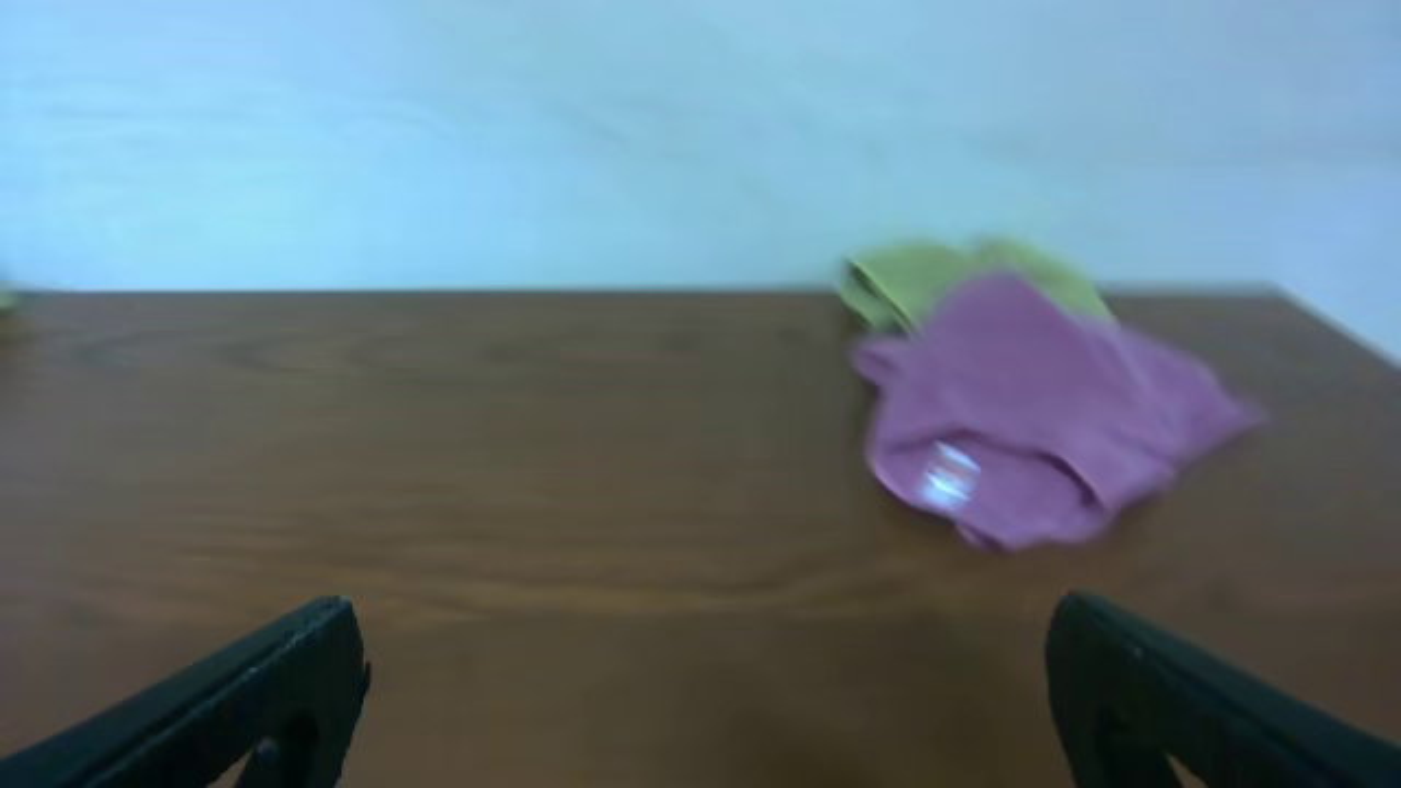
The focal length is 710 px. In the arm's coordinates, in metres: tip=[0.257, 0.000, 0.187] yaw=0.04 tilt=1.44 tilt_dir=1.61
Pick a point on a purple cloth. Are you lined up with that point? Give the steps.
Purple cloth: at (1047, 414)
Spot straight below the gripper: below the image
Gap right in the image ≈ 0.188 m
Gap up in the image ≈ 0.258 m
Image right, in the arm's axes = (cos(yaw), sin(yaw)) = (cos(0.04), sin(0.04)) = (0.999, 0.040)
Image up, in the arm's axes = (-sin(yaw), cos(yaw)) = (-0.040, 0.999)
Move = gap right · image right + gap up · image up = 0.188 · (0.999, 0.040) + 0.258 · (-0.040, 0.999) = (0.177, 0.265) m
Target = tip + move = (0.257, 0.000) + (0.177, 0.265) = (0.434, 0.265) m
Length of the move = √(0.177² + 0.265²) = 0.319 m
Lined up (within 0.02 m)? 0.319 ≥ 0.02, so no
